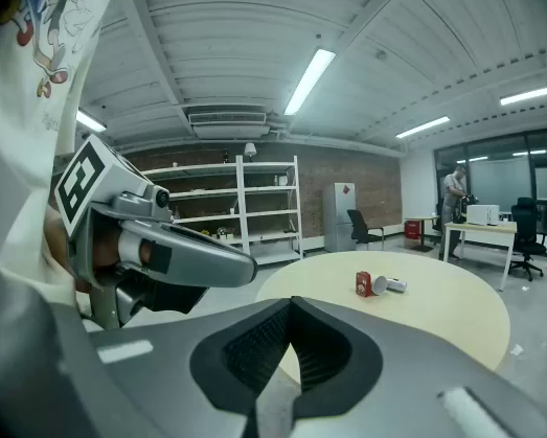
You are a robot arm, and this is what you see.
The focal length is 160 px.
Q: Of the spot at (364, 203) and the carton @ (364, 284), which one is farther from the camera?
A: the spot at (364, 203)
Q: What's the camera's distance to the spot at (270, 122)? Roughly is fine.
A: 2.7 m
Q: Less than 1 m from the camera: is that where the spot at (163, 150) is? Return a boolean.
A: false
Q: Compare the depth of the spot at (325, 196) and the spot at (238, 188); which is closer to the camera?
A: the spot at (238, 188)
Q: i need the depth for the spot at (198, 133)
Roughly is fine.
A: 2.6 m
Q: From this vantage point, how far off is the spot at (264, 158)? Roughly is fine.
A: 3.2 m
